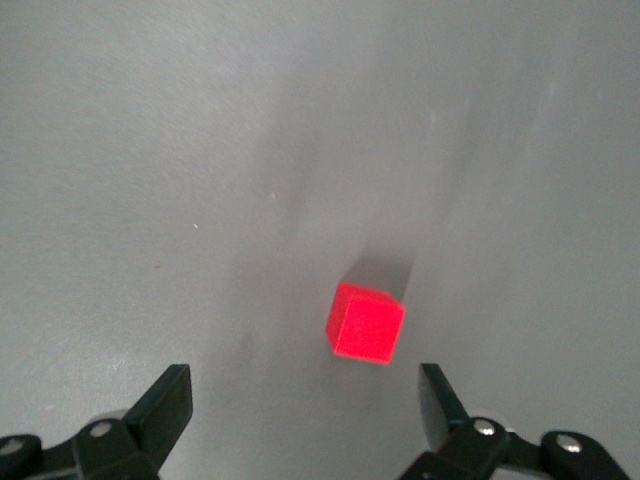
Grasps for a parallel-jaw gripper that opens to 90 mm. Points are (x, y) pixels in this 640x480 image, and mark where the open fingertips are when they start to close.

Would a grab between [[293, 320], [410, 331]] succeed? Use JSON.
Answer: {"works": true}

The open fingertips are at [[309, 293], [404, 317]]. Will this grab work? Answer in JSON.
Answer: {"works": true}

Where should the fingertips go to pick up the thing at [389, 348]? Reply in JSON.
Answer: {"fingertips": [[301, 334], [409, 296]]}

